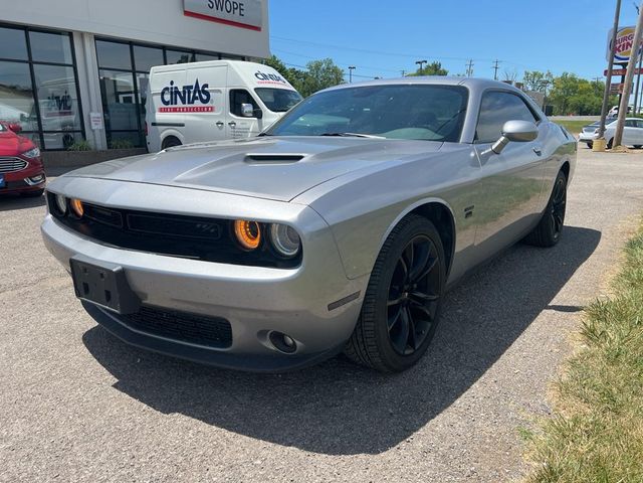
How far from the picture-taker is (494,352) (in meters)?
2.68

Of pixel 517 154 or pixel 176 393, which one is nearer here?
pixel 176 393

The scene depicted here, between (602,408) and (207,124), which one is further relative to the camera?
(207,124)

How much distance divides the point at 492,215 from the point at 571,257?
6.02ft

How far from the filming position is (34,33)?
1307 centimetres

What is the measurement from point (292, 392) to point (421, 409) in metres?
0.58

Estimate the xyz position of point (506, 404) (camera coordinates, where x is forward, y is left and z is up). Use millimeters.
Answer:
(2193, -810, -709)

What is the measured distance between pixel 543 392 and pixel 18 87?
14.8m

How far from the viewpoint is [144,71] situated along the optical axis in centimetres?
1559

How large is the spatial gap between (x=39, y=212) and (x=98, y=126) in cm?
823

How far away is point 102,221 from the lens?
2324 mm

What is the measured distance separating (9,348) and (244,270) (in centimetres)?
175

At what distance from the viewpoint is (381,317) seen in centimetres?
215

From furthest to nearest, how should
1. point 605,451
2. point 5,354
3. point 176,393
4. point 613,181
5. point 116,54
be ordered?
point 116,54, point 613,181, point 5,354, point 176,393, point 605,451

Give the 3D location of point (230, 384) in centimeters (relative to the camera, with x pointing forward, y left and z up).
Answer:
(235, 43, -67)

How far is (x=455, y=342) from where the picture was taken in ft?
9.13

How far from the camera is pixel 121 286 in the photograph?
2006mm

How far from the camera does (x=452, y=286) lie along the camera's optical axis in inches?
114

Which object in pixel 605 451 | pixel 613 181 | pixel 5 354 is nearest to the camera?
pixel 605 451

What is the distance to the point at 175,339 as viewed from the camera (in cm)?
213

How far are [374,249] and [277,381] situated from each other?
32.6 inches

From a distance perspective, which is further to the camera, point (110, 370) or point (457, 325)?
point (457, 325)

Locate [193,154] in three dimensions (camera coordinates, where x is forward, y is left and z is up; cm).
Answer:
(261, 67, 45)
